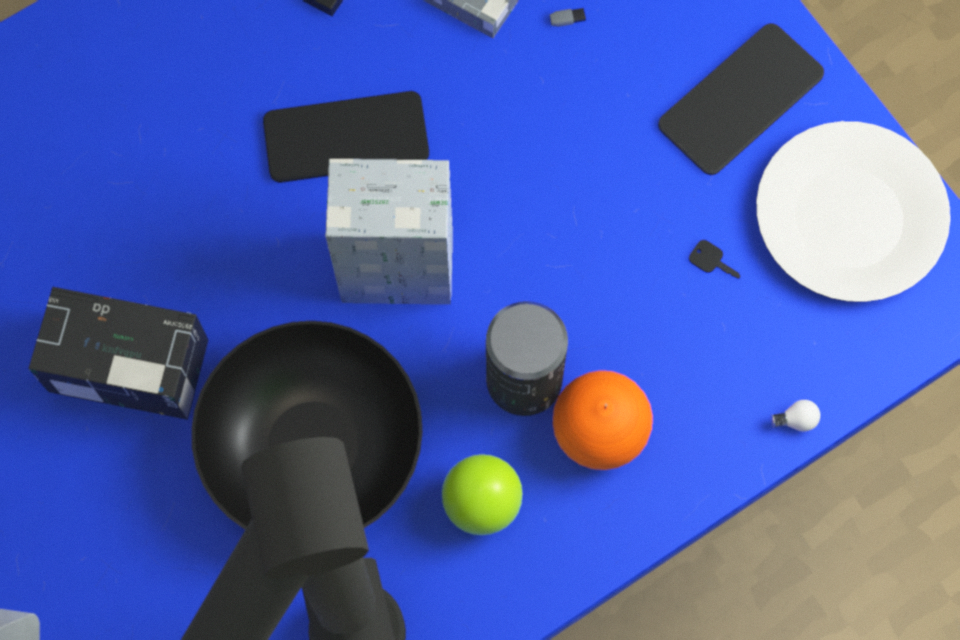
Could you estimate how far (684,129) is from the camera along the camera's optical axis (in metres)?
1.624

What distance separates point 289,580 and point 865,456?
1.350 metres

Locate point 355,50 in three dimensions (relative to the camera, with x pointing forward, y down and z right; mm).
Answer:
(1659, -247, -114)

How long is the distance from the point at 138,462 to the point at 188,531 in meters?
0.075

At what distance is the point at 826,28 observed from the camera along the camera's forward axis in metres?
2.426

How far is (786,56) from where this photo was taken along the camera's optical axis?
1646mm

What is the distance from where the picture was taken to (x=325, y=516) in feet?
3.260

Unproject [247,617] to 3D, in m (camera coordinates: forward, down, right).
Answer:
(1.048, 0.172, -0.135)

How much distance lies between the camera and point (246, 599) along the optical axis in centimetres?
103.9

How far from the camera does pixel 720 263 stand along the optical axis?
1590 millimetres

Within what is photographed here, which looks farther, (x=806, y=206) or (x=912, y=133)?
(x=912, y=133)

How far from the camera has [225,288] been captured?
1589mm

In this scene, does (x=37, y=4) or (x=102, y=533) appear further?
(x=37, y=4)

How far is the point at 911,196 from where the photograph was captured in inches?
63.08

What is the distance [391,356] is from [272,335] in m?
0.104

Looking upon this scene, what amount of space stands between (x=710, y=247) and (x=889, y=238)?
0.158 meters

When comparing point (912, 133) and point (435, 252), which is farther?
point (912, 133)
